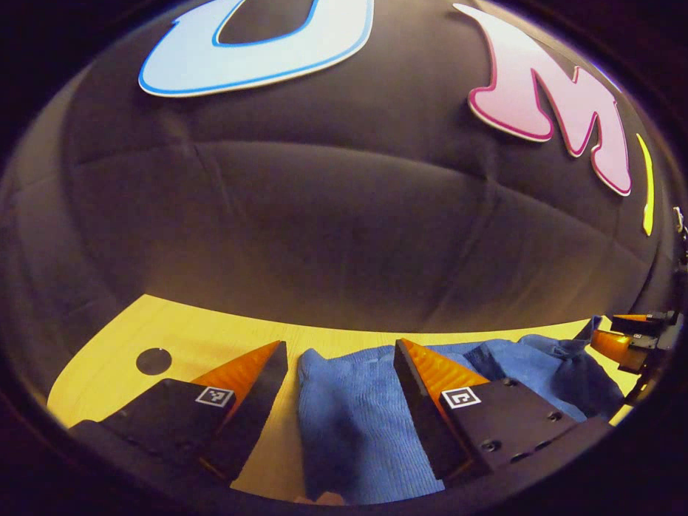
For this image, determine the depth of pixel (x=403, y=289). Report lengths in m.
The distance from the camera to pixel (x=403, y=289) is 0.293 m.
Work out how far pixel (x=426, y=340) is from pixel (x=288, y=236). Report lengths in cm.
The straight-line distance between pixel (x=426, y=340) and pixel (x=288, y=236) is 25.3 cm.
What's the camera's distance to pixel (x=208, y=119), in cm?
The estimated depth of pixel (x=208, y=119) from the camera is 18.2 cm.
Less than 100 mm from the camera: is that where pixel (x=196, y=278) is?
no
